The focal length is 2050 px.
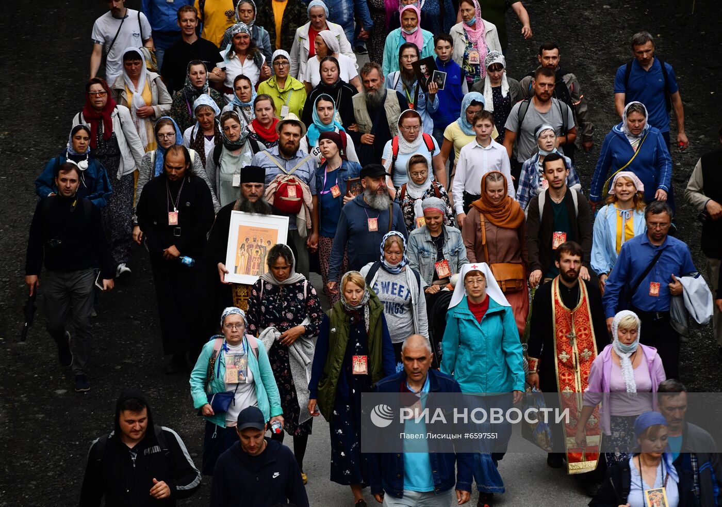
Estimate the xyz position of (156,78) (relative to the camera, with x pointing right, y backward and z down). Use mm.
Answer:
(-2346, -23562, -2009)

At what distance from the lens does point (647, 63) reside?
22.7 meters

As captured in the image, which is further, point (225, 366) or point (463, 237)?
point (463, 237)

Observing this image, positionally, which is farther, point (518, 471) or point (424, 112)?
point (424, 112)

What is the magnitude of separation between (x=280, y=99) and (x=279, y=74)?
36 centimetres

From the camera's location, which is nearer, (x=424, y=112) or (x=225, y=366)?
(x=225, y=366)

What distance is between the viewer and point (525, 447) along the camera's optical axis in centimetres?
1773

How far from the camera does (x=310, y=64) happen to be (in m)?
24.5

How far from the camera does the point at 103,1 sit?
3612 cm

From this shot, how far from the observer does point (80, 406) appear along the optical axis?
19.0m

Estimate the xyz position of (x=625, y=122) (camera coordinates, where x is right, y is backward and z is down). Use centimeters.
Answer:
(258, -2003, -127)

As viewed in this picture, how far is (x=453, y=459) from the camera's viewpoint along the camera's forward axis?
14.0 meters

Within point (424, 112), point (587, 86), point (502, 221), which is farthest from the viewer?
point (587, 86)

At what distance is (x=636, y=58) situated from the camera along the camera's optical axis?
2306 cm

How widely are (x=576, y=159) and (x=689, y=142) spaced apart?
65.1 inches

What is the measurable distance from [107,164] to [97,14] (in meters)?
14.0

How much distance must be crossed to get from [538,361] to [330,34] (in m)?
8.63

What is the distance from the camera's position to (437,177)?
21.7 meters

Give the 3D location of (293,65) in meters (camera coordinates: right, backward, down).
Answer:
(-0.83, -25.41, -2.32)

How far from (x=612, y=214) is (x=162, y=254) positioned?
432cm

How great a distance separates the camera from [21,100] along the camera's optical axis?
30437 mm

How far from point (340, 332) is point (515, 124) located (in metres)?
6.69

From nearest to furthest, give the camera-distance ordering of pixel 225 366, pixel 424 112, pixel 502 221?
pixel 225 366 → pixel 502 221 → pixel 424 112
